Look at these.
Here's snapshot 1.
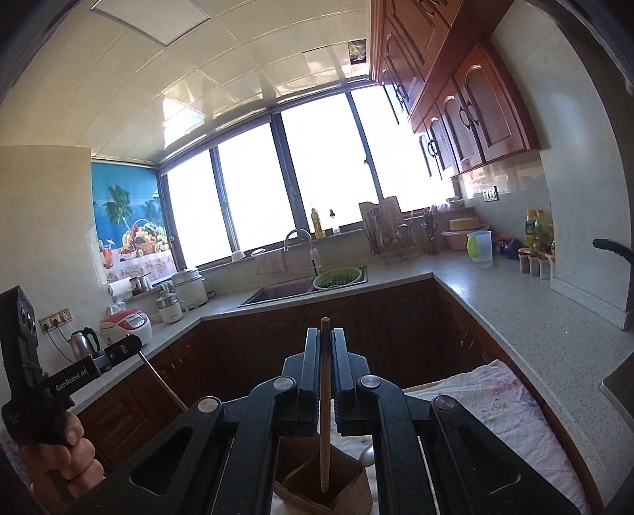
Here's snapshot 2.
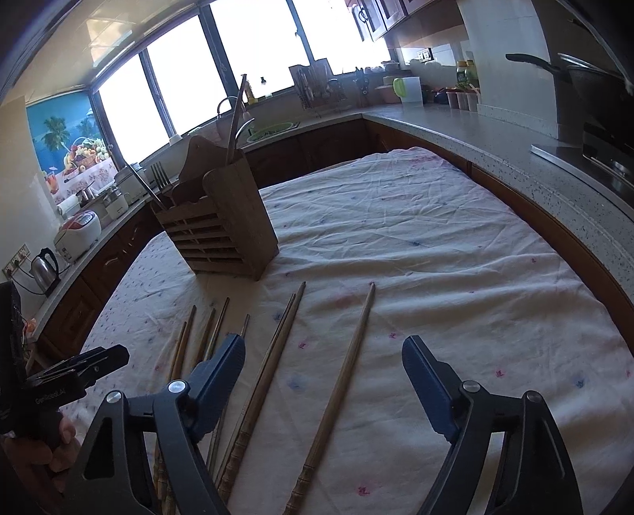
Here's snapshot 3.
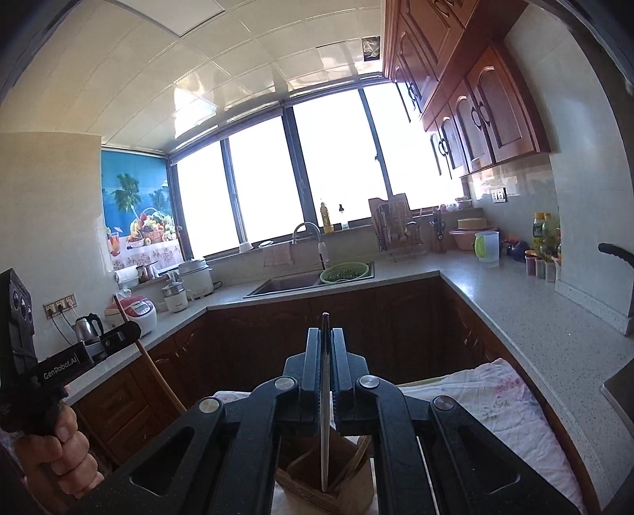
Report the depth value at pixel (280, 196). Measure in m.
1.98 meters
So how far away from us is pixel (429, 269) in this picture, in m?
1.20 meters
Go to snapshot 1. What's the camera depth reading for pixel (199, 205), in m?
2.07 meters
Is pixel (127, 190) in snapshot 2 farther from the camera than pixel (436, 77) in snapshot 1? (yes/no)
yes
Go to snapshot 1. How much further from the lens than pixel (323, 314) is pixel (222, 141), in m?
0.57 meters
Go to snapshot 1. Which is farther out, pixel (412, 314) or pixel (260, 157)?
pixel (260, 157)
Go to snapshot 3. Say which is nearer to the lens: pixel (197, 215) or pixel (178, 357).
pixel (178, 357)
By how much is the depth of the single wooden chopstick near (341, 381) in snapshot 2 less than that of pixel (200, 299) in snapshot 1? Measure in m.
1.60 meters
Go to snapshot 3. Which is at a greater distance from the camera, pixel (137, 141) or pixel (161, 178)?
pixel (161, 178)
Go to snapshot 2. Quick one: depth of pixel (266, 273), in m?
0.29 meters
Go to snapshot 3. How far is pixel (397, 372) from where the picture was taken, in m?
1.32 meters
